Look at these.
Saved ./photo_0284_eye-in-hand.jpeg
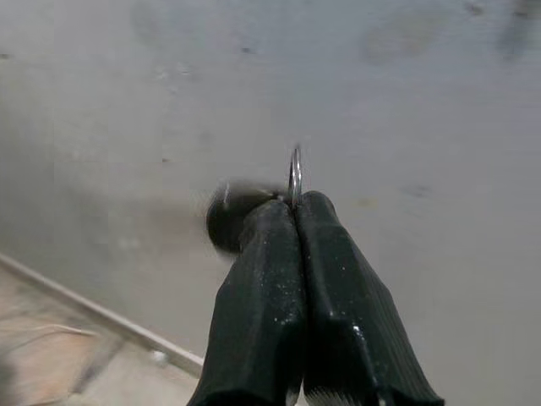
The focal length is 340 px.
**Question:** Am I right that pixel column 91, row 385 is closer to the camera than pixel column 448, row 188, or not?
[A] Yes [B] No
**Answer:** [B] No

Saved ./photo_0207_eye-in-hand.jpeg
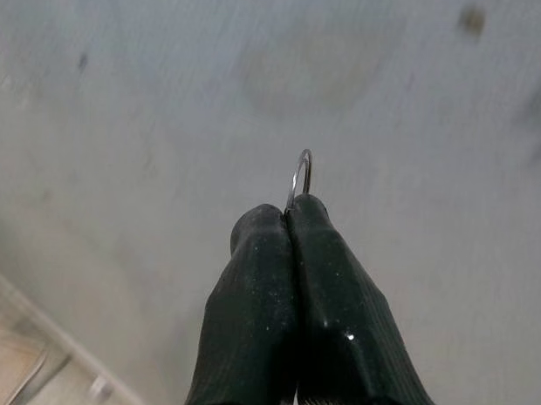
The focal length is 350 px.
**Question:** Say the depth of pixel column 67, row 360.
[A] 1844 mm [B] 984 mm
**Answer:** [B] 984 mm

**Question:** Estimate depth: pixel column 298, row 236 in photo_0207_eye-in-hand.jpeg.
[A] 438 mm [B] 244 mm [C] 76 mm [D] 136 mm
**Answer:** [C] 76 mm

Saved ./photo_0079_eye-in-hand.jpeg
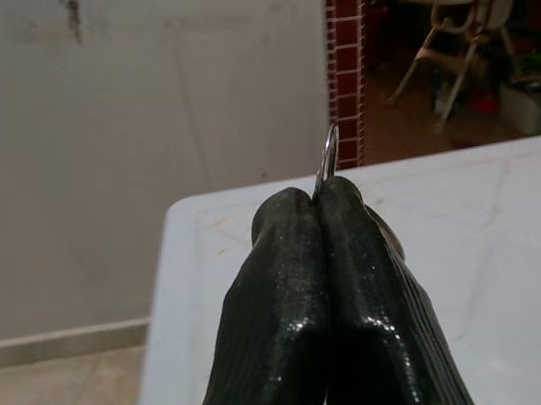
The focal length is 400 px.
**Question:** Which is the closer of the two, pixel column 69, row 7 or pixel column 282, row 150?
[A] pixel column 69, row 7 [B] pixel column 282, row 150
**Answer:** [A] pixel column 69, row 7

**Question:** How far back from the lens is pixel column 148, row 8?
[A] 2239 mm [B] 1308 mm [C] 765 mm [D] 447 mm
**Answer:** [C] 765 mm

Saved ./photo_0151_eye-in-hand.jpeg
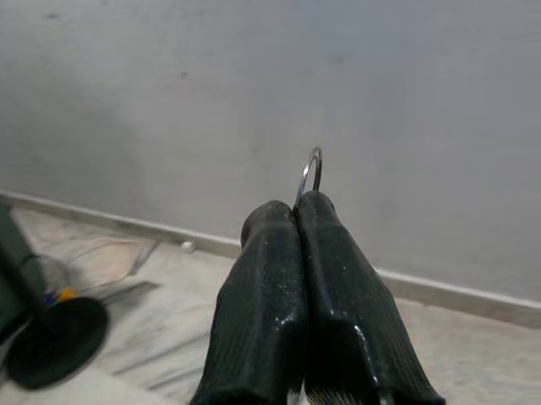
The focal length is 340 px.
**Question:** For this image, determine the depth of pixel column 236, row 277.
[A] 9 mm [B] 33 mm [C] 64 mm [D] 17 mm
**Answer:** [C] 64 mm

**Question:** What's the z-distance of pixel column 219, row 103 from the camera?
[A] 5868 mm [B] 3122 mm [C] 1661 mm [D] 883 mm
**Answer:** [D] 883 mm

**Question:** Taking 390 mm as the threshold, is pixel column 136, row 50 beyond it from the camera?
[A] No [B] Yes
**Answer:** [B] Yes

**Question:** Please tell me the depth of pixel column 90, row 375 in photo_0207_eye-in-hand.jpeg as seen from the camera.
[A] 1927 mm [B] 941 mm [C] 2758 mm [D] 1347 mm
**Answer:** [B] 941 mm

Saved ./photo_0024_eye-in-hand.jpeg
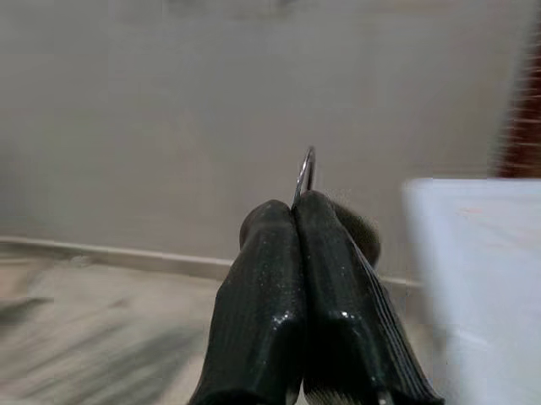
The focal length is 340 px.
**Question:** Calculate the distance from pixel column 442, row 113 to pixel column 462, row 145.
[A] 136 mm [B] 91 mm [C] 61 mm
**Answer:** [B] 91 mm

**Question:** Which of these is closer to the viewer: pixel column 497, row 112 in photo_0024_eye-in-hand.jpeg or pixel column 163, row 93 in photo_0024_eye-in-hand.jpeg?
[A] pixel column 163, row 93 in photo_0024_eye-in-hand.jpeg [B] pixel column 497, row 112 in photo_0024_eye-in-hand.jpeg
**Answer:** [B] pixel column 497, row 112 in photo_0024_eye-in-hand.jpeg

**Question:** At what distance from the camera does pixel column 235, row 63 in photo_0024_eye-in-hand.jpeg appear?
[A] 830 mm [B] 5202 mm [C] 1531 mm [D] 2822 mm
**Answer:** [A] 830 mm

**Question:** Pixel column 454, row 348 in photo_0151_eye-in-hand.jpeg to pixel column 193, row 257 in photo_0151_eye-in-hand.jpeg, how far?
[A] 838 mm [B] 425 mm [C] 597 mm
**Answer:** [A] 838 mm

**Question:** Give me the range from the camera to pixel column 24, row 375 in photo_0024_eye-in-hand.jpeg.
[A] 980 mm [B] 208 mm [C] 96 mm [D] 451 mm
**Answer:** [A] 980 mm

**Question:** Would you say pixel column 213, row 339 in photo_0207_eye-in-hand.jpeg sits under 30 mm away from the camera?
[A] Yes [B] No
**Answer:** [B] No

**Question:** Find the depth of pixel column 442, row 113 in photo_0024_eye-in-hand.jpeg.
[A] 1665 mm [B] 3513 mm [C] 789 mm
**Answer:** [C] 789 mm

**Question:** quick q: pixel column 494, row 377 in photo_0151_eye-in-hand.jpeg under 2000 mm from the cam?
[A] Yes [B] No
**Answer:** [A] Yes

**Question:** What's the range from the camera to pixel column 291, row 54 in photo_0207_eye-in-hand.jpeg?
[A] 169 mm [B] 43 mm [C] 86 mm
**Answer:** [A] 169 mm

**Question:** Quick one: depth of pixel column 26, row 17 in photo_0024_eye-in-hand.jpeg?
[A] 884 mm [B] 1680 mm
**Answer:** [A] 884 mm

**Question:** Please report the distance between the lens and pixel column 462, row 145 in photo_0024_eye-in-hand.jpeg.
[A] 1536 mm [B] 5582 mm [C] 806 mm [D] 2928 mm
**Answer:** [C] 806 mm

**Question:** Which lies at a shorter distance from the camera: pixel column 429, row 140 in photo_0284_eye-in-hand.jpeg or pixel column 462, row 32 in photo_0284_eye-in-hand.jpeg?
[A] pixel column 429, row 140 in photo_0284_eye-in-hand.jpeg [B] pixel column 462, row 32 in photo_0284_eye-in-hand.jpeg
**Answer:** [B] pixel column 462, row 32 in photo_0284_eye-in-hand.jpeg

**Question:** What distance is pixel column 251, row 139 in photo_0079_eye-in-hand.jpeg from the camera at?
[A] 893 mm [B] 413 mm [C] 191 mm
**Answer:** [A] 893 mm

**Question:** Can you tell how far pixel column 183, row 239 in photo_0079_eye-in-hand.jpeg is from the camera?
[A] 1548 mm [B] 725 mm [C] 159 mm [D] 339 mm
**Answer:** [D] 339 mm

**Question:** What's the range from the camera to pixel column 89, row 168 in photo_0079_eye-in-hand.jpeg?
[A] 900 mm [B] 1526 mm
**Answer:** [A] 900 mm

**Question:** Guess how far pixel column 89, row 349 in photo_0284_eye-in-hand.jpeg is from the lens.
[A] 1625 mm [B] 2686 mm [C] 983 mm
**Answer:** [C] 983 mm

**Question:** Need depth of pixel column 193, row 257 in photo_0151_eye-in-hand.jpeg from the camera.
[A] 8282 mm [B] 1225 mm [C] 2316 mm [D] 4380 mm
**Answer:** [B] 1225 mm

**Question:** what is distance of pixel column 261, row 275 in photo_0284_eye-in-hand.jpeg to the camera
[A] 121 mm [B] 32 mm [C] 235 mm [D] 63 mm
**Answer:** [D] 63 mm

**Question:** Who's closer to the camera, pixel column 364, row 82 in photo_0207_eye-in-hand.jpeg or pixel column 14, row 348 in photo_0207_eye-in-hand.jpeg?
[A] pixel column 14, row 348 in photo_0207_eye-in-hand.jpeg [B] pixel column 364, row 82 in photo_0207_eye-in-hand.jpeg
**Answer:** [B] pixel column 364, row 82 in photo_0207_eye-in-hand.jpeg

